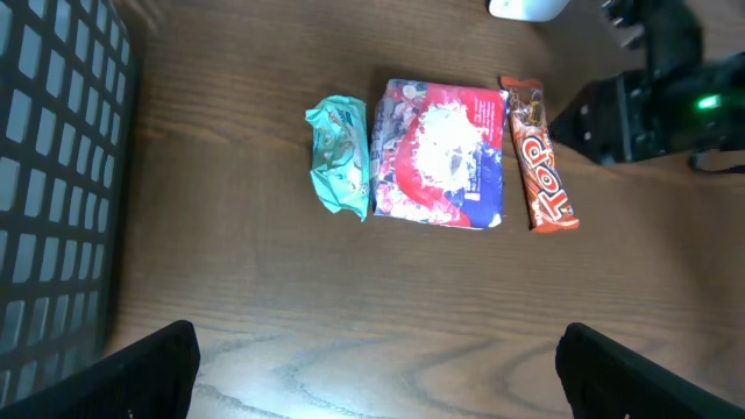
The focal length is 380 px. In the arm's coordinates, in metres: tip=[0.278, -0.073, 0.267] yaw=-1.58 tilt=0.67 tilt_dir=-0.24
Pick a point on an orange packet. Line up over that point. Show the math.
Orange packet: at (552, 211)
Where the gripper would land: (323, 298)
Gap right in the image ~ 0.232 m
Gap up in the image ~ 0.090 m
Image right, in the arm's axes = (cos(yaw), sin(yaw)) = (cos(-1.58), sin(-1.58)) = (-0.009, -1.000)
Image up, in the arm's axes = (-sin(yaw), cos(yaw)) = (1.000, -0.009)
Move = gap right * image right + gap up * image up = 0.232 * (-0.009, -1.000) + 0.090 * (1.000, -0.009) = (0.088, -0.233) m
Goal = tip + move = (0.278, -0.073) + (0.088, -0.233) = (0.366, -0.306) m
Distance to move = sqrt(0.088**2 + (-0.233)**2) = 0.249 m
Lined up to begin with (within 0.02 m)? 0.249 >= 0.02, so no
